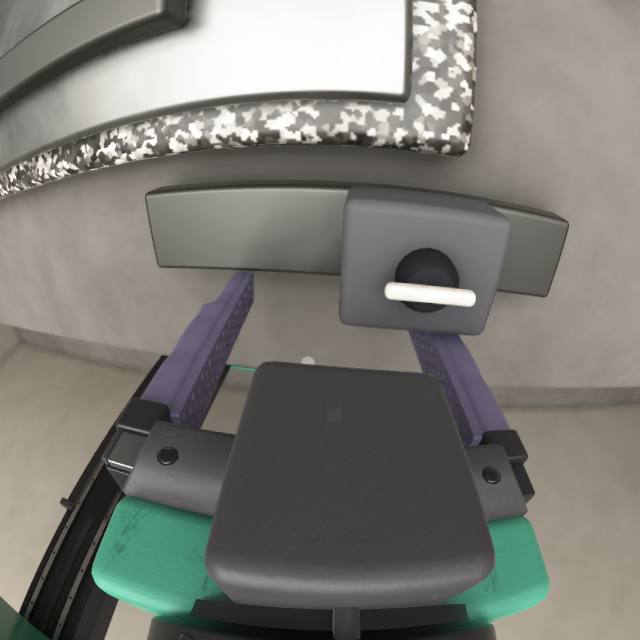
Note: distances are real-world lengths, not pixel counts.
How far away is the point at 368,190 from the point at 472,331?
67mm

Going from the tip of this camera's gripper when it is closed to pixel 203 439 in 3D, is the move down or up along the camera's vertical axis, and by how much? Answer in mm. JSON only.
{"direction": "down", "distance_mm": 39}

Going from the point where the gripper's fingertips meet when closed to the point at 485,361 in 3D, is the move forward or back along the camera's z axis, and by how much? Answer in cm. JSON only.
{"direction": "forward", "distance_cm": 3.5}

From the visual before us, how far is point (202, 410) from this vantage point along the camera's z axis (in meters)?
0.096

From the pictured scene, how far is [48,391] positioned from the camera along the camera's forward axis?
1267mm

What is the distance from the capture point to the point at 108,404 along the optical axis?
1.257 metres

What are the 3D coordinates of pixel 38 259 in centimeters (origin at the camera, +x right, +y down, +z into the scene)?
(-25.5, -5.5, 20.6)

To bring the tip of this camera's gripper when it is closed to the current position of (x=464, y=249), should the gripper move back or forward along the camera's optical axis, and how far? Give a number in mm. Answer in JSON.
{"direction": "back", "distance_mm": 69}

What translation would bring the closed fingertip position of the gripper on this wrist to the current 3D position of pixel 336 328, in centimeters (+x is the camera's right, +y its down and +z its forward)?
(0.5, 1.9, 3.6)

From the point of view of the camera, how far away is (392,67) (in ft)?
0.295

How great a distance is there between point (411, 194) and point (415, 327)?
0.050 metres

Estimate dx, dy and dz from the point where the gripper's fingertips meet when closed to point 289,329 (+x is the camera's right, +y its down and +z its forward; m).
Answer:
(-0.025, 0.020, 0.042)

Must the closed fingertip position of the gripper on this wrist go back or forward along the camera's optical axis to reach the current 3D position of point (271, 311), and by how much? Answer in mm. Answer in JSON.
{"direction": "forward", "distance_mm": 36}

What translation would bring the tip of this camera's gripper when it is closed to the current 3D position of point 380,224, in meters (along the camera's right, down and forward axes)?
(0.014, -0.017, -0.069)

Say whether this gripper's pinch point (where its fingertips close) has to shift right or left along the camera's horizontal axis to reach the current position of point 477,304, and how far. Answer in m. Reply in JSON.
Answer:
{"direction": "right", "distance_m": 0.053}

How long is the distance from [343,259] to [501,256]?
0.057 meters

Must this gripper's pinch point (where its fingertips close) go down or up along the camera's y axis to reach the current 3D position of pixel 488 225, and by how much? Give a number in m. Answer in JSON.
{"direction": "up", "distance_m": 0.017}

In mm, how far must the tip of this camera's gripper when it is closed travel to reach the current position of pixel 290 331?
54

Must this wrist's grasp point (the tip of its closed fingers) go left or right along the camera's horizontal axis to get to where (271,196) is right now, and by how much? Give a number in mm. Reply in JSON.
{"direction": "left", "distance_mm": 27}

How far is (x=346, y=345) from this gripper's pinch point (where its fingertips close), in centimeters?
5.4
